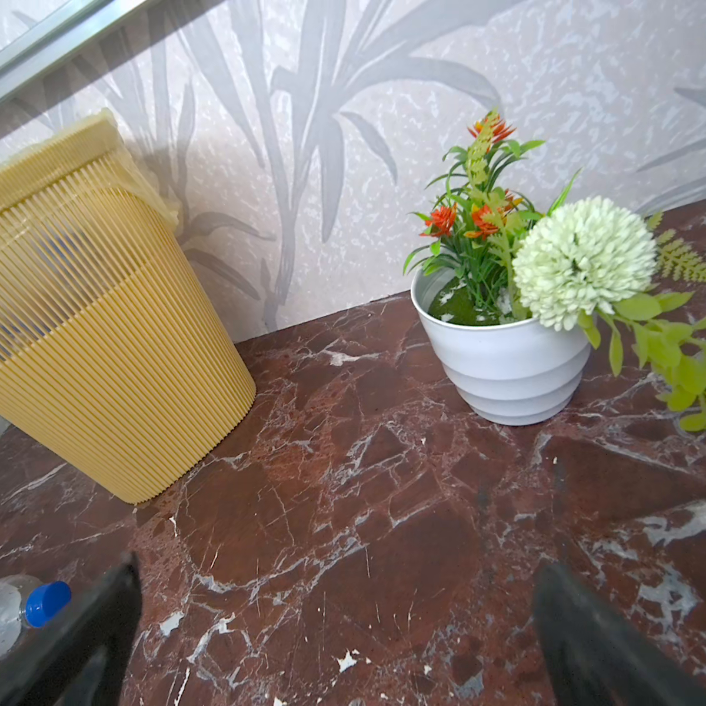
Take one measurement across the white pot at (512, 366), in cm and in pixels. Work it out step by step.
Real size ≈ 12.2 cm
Edge pixels: (422, 323), (573, 391)
Apparent size = √((573 - 422)² + (391 - 323)²) = 166 px
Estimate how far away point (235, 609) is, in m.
0.309
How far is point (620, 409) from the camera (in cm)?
30.2
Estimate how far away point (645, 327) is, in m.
0.201
